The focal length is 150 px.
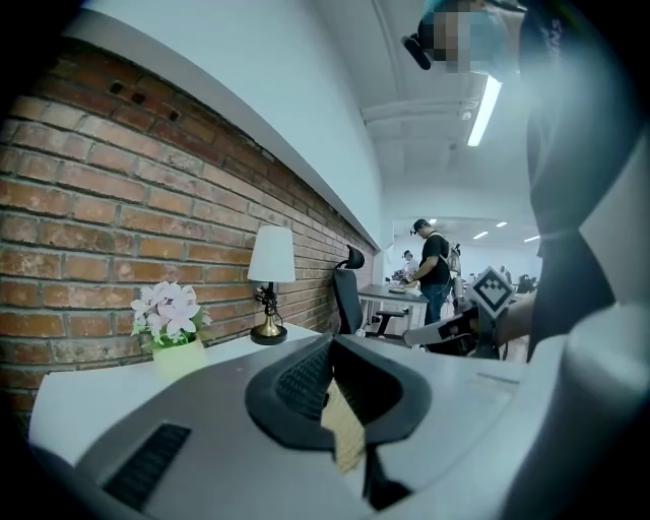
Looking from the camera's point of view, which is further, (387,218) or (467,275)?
(467,275)

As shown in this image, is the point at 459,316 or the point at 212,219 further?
the point at 212,219

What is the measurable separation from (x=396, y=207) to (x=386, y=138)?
1296 mm

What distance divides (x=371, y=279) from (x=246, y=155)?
8.758ft

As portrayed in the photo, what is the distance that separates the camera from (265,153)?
52.9 centimetres

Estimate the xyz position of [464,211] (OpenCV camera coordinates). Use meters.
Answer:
(2.547, -0.905, 2.223)

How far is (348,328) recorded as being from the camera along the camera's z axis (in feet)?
3.086

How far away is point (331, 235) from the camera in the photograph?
3.707 feet

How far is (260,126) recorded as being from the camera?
0.368 metres

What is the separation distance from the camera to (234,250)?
0.459 meters

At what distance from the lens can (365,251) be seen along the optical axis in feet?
7.135

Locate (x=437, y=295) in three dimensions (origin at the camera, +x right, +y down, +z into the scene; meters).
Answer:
(1.207, 0.382, 1.462)

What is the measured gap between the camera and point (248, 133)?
1.298 ft

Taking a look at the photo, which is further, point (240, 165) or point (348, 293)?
point (348, 293)

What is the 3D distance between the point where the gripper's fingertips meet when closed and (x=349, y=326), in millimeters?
929

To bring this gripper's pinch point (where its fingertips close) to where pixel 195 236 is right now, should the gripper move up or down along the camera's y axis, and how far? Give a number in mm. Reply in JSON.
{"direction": "up", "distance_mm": 120}

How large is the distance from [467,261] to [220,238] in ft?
18.755

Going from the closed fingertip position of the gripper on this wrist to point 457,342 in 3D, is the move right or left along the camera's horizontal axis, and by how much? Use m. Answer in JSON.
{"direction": "right", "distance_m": 0.189}

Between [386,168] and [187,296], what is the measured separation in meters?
3.553

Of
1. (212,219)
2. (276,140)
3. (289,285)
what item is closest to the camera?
(212,219)

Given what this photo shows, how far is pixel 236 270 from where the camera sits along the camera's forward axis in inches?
18.42

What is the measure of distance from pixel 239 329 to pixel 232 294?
135 mm

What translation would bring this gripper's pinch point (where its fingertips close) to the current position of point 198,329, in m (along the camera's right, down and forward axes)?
(-0.310, 0.109, 0.170)

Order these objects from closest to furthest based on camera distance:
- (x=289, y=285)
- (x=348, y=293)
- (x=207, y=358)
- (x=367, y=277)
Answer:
(x=207, y=358) → (x=289, y=285) → (x=348, y=293) → (x=367, y=277)

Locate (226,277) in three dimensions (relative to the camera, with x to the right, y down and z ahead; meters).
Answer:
(-0.319, 0.055, 0.438)

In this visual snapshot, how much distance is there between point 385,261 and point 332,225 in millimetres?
2197

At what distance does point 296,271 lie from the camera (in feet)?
2.516
